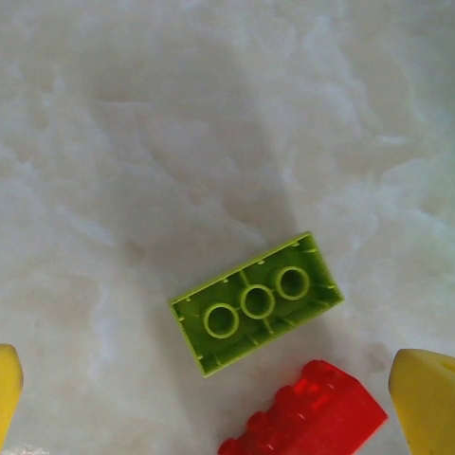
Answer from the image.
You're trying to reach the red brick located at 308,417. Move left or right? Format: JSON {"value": "right"}
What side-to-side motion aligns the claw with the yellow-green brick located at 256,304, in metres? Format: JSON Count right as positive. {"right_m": 0.021}
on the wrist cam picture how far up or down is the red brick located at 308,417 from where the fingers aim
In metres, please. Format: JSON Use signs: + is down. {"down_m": 0.052}
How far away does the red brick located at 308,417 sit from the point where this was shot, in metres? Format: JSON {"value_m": 0.138}
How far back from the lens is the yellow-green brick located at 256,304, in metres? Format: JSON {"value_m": 0.153}
